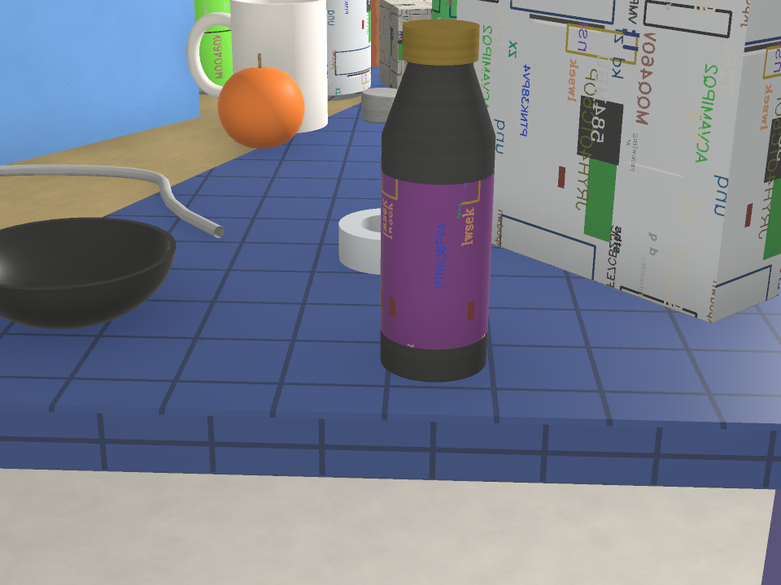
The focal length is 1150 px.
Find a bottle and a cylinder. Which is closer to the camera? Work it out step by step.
Bottle: at (437, 208), depth ≈ 45.2 cm
Cylinder: at (377, 104), depth ≈ 90.5 cm
Comparison: 45.2 < 90.5
Closer to the camera: bottle
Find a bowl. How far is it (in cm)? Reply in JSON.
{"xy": [77, 264], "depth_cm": 57.7}
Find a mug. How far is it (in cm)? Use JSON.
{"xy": [278, 45], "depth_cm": 84.9}
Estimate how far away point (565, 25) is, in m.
0.56
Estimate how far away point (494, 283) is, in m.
0.59
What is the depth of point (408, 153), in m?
0.45
